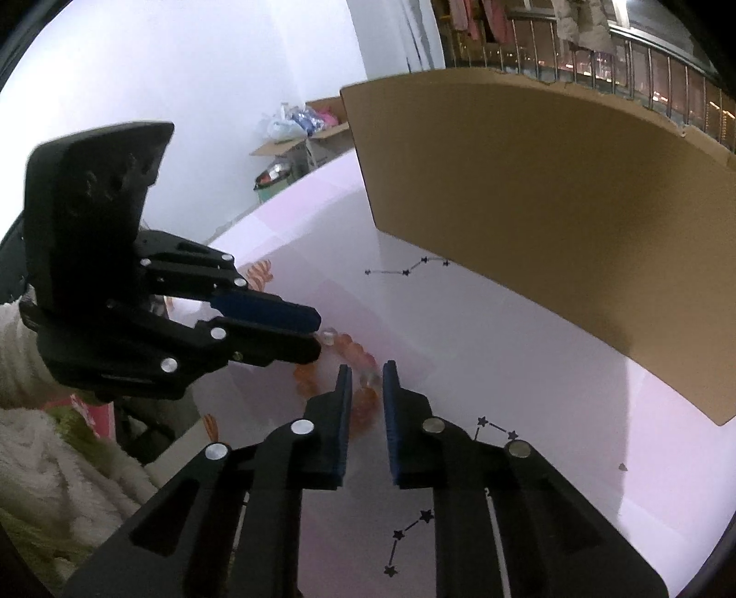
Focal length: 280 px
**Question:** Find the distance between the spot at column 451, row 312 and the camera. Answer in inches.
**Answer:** Approx. 6.2 inches

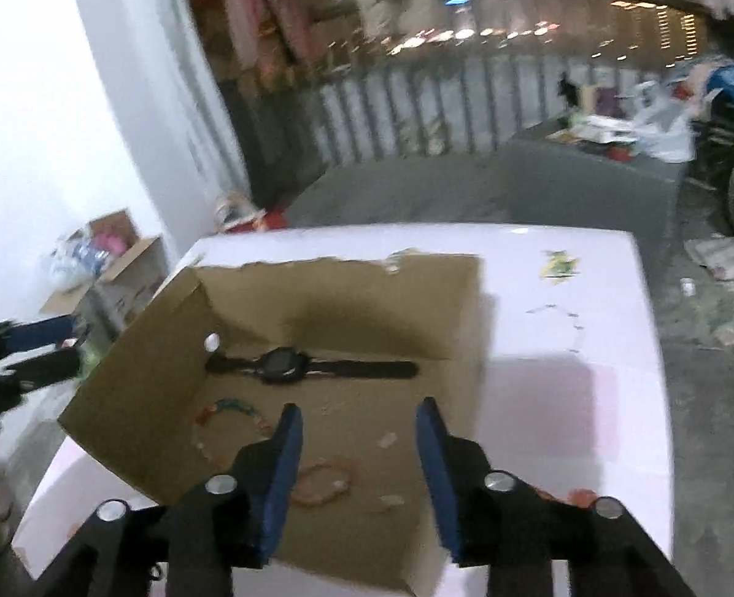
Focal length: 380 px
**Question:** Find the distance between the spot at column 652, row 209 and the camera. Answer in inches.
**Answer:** Approx. 29.6 inches

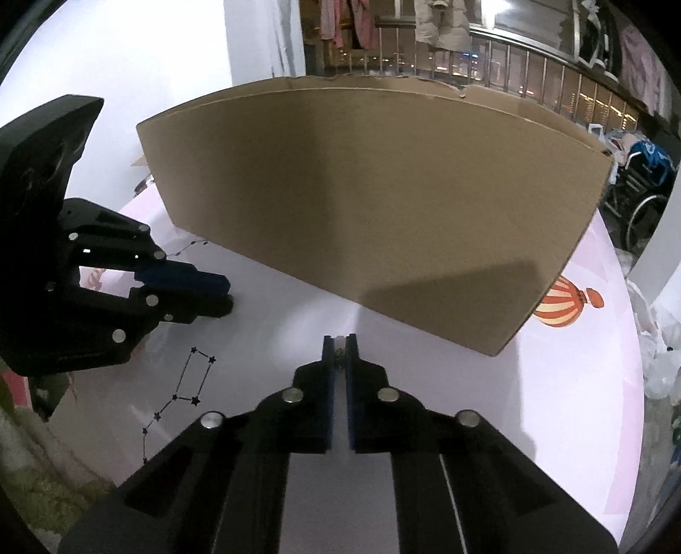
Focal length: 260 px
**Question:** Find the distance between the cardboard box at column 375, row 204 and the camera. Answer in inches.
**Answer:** Approx. 3.7 inches

